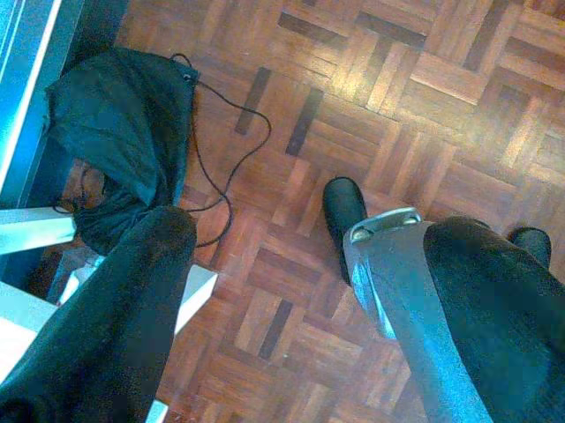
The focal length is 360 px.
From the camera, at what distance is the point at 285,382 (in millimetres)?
729

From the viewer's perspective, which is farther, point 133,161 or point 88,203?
point 88,203

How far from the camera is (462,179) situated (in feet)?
2.136

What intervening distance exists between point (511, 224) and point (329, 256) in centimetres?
33.5

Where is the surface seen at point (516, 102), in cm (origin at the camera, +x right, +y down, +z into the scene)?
(40.7, -19.1, 63.2)

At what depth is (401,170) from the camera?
0.659m

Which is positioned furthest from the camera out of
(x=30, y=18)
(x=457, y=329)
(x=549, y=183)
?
(x=549, y=183)

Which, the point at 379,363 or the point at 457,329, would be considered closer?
the point at 457,329

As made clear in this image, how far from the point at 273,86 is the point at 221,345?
0.522 metres

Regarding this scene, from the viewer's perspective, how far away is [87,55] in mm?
628

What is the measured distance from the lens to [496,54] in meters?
0.627

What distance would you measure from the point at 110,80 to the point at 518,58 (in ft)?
2.302

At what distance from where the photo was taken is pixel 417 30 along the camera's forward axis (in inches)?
24.82

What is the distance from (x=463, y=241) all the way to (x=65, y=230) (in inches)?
28.12

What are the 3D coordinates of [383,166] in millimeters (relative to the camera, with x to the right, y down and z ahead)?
(180, -82, 661)

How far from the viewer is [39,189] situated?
0.655m

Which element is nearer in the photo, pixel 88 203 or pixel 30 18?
pixel 30 18

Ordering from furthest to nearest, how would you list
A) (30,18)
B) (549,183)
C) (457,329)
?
(549,183) > (30,18) > (457,329)

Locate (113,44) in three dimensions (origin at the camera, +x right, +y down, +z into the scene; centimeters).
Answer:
(-31.9, -30.8, 66.2)

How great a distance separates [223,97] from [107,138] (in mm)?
218

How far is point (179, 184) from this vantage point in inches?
26.17

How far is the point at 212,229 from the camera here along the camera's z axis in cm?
70.9

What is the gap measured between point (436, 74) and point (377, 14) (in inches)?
5.86
